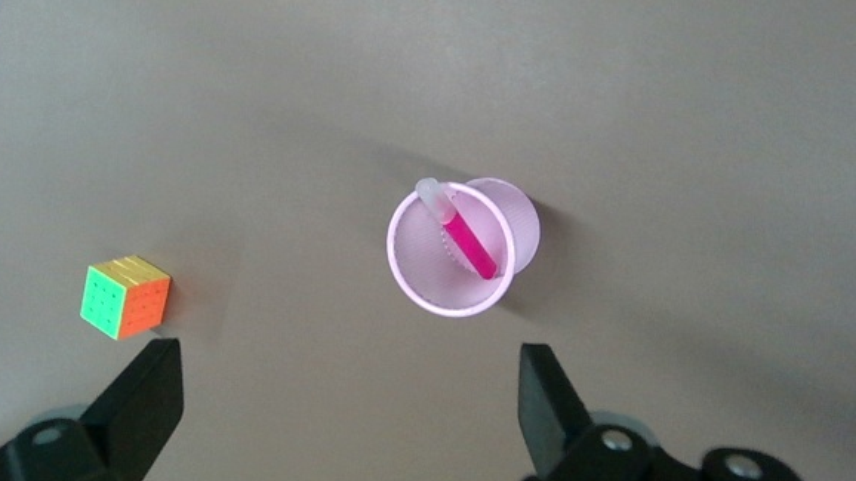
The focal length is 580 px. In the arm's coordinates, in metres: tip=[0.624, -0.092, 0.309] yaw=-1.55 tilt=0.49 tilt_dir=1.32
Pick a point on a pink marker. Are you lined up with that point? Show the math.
Pink marker: pixel (430, 190)
Spot straight below the gripper: (558, 250)
Offset right in the image ≈ -0.058 m
Offset up in the image ≈ 0.049 m
Image right, in the arm's axes = (cos(yaw), sin(yaw)) = (cos(-1.55), sin(-1.55)) = (0.021, -1.000)
Image up, in the arm's axes = (-sin(yaw), cos(yaw)) = (1.000, 0.021)
Move = offset right × image right + offset up × image up = -0.058 × (0.021, -1.000) + 0.049 × (1.000, 0.021) = (0.048, 0.059) m
Target = tip + move = (0.624, -0.092) + (0.048, 0.059) = (0.672, -0.033) m
Distance to move = √(0.048² + 0.059²) = 0.076 m
Lined up (within 0.02 m)? 0.076 ≥ 0.02, so no
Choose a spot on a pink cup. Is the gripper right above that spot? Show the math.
Pink cup: pixel (436, 276)
Spot straight below the gripper: (558, 250)
Offset right in the image ≈ -0.082 m
Offset up in the image ≈ -0.017 m
Image right, in the arm's axes = (cos(yaw), sin(yaw)) = (cos(-1.55), sin(-1.55)) = (0.021, -1.000)
Image up, in the arm's axes = (-sin(yaw), cos(yaw)) = (1.000, 0.021)
Move = offset right × image right + offset up × image up = -0.082 × (0.021, -1.000) + (-0.017) × (1.000, 0.021) = (-0.019, 0.082) m
Target = tip + move = (0.624, -0.092) + (-0.019, 0.082) = (0.605, -0.010) m
Distance to move = √((-0.019)² + 0.082²) = 0.084 m
Lined up (within 0.02 m)? 0.084 ≥ 0.02, so no
